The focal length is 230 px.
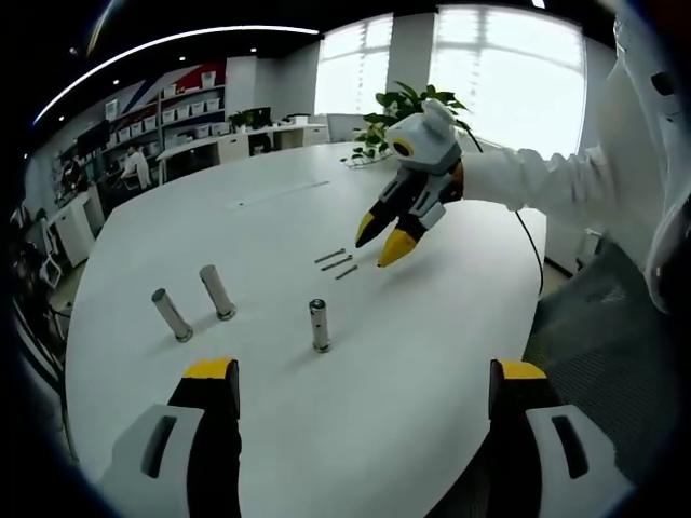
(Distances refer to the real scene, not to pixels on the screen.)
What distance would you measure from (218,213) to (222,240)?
0.438 feet

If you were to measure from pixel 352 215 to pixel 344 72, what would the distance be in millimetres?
3664

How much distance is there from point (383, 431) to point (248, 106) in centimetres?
551.2

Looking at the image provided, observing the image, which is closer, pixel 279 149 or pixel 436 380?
pixel 436 380

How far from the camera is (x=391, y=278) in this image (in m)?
0.306

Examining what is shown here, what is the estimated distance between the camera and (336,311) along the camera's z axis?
0.835 feet

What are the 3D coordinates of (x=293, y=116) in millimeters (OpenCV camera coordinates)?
(-1101, -2424, 3062)

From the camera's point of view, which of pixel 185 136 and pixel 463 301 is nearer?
pixel 463 301

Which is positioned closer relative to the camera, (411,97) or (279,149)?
(411,97)

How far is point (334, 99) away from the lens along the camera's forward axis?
3.063 meters

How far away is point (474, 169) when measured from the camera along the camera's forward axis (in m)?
0.244

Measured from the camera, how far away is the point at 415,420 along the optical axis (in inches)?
6.28

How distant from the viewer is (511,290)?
11.81 inches

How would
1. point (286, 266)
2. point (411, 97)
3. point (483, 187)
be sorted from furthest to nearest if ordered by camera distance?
point (411, 97), point (286, 266), point (483, 187)

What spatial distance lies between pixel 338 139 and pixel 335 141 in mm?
35

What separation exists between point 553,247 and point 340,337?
2.481 metres

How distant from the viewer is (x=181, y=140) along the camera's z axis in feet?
9.355

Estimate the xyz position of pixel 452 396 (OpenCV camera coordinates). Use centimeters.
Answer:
(8.7, 12.5, 17.6)

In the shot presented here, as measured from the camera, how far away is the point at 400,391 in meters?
0.183

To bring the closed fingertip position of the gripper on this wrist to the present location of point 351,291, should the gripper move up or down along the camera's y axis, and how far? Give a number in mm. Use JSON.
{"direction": "up", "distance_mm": 24}

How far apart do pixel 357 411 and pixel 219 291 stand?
180 mm

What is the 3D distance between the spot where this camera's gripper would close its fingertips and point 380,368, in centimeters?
9.7

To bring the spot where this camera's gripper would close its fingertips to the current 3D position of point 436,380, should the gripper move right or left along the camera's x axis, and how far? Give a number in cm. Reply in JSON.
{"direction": "right", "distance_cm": 7.0}

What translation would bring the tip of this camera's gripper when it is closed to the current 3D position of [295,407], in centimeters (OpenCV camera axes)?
(-5.9, 6.5, 4.7)

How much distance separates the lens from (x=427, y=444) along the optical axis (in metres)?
0.141

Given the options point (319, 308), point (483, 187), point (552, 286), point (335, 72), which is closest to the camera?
point (319, 308)

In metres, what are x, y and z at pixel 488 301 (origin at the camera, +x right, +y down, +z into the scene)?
(0.179, 0.053, 0.280)
